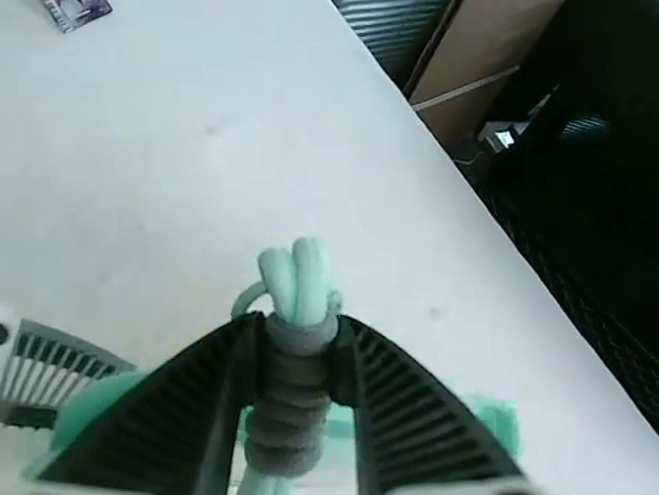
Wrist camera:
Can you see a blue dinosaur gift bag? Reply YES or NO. NO
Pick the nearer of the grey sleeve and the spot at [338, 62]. the grey sleeve
